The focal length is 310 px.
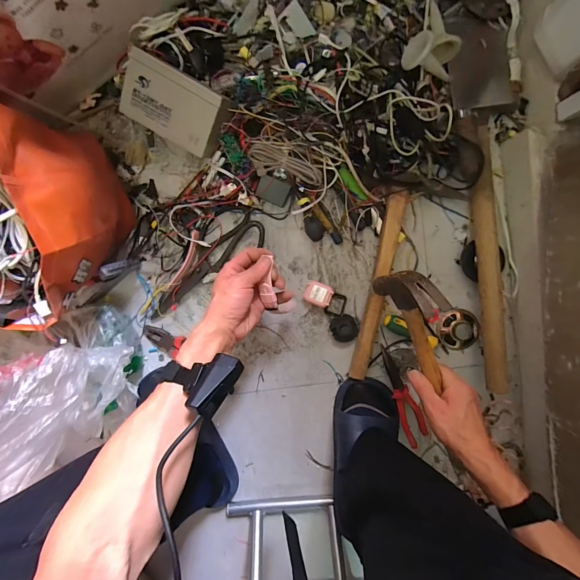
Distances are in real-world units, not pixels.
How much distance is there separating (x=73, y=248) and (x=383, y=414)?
21.26 inches

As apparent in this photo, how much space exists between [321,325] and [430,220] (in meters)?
0.269

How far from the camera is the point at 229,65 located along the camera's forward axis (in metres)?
0.507

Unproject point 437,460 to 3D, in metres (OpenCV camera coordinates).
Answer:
(0.277, 0.319, 0.586)

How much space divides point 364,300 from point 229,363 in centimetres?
30.3

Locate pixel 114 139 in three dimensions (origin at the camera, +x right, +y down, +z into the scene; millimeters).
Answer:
(-316, -271, 561)

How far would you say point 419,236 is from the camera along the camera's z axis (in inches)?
21.75

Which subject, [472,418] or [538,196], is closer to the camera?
[472,418]

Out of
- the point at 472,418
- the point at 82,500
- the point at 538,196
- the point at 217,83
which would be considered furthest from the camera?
the point at 217,83

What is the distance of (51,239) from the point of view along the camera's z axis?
1.219 feet

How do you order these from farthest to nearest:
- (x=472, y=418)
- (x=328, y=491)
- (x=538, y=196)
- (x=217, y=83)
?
(x=328, y=491), (x=217, y=83), (x=538, y=196), (x=472, y=418)

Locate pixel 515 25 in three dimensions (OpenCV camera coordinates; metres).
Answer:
(0.363, -0.426, 0.503)

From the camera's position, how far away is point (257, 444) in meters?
0.604

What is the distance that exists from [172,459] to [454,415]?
1.119 ft

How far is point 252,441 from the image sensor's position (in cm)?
60.5

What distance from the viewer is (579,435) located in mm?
401

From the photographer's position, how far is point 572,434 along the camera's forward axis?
0.414m

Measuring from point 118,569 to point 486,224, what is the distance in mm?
618

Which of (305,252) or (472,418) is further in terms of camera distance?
(305,252)

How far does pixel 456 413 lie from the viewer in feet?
1.321

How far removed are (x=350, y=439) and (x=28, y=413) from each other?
0.449m

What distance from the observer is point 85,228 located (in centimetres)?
43.1
